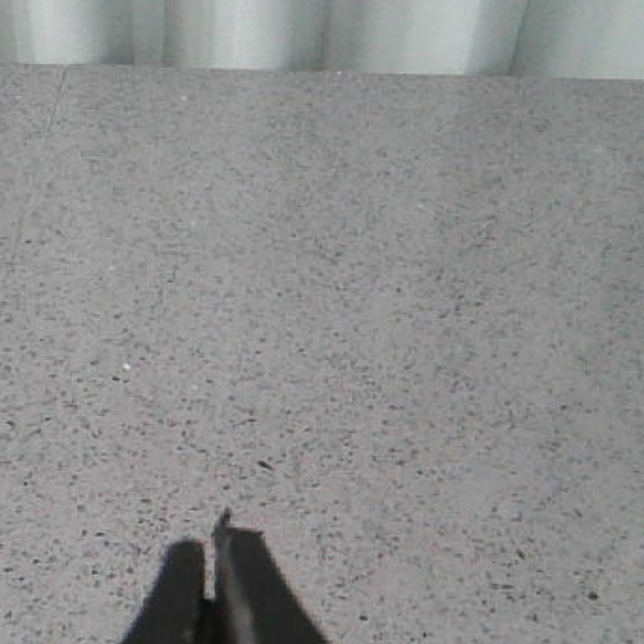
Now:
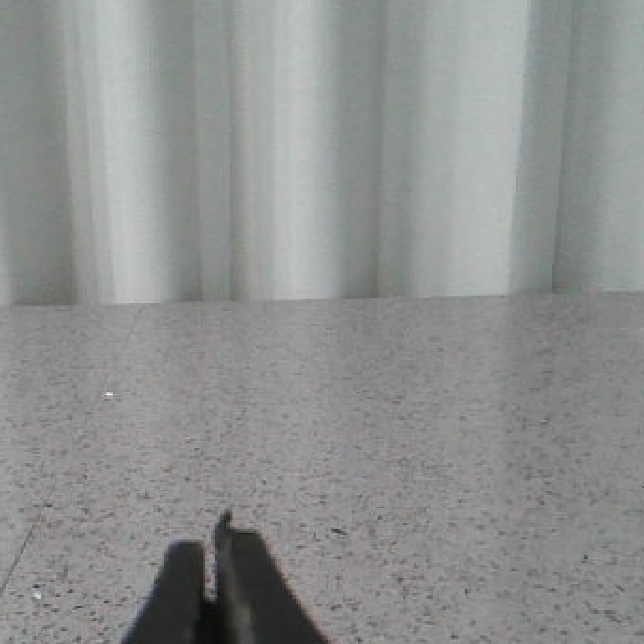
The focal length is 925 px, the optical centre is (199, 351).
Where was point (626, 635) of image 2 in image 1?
[517, 619]
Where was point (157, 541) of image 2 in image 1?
[85, 474]
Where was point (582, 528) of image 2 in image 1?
[496, 466]
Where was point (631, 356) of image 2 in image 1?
[578, 195]
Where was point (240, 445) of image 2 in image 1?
[170, 325]
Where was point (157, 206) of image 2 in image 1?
out of view
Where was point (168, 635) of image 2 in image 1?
on the gripper
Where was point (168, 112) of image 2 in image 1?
out of view
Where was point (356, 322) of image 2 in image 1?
[301, 116]
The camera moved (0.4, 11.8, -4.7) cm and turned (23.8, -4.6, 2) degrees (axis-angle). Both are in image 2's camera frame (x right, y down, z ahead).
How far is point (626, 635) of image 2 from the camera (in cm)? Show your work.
Match in image 1: (517, 619)
Lens distortion: small
Without the rotation = (517, 619) rotated by (-23.8, 4.6, -2) degrees = (718, 1131)
Shift in y = 1131 − 635 = 496 px
Pixels from centre = 1131 − 351 = 780 px
Depth = (focal length × move down − pixels from centre × move ahead) ÷ shift = (925 × 11.8 − 780 × (-4.7)) ÷ 496 = (10915 − (-3666)) ÷ 496 = 14581 ÷ 496 = 29.4 cm
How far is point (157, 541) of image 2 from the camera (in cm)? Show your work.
Match in image 1: (85, 474)
Lens distortion: small
Without the rotation = (85, 474) rotated by (-23.8, 4.6, -2) degrees = (161, 916)
Shift in y = 916 − 541 = 375 px
Pixels from centre = 916 − 351 = 565 px
Depth = (focal length × move down − pixels from centre × move ahead) ÷ shift = (925 × 11.8 − 565 × (-4.7)) ÷ 375 = (10915 − (-2655.5)) ÷ 375 = 13570.5 ÷ 375 = 36.2 cm
